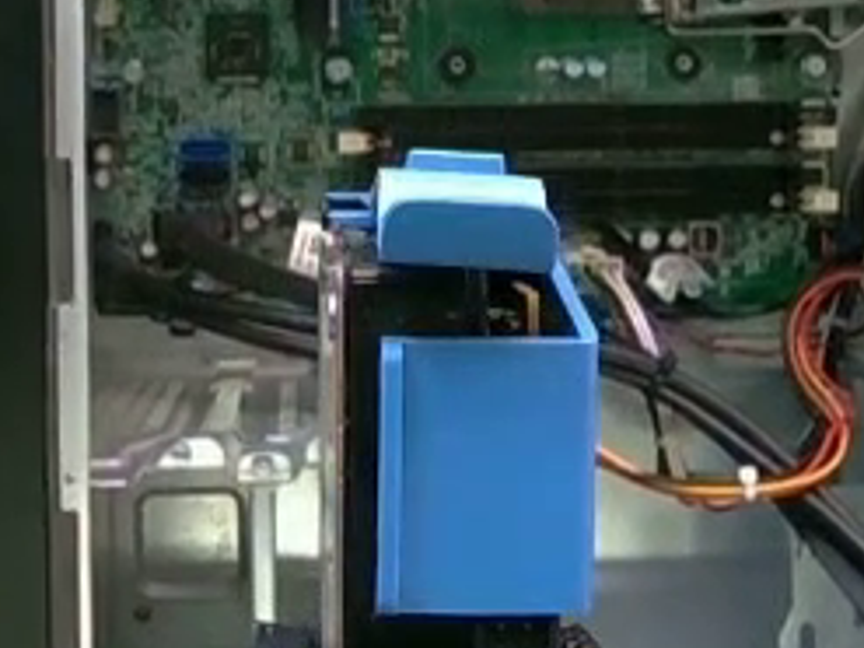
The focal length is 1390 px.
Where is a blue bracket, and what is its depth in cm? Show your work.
Pixel: (484, 415)
Edges: (380, 397), (595, 371)
Apparent size = sqrt((595 - 380)^2 + (397 - 371)^2) = 217 px
True size: about 2.0 cm
Distance from the camera = focal length * true size / apparent size = 1390 * 2.0 / 217 = 12.8 cm
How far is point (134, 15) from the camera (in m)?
0.45
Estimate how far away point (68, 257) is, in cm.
29.7
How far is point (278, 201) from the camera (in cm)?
44.6
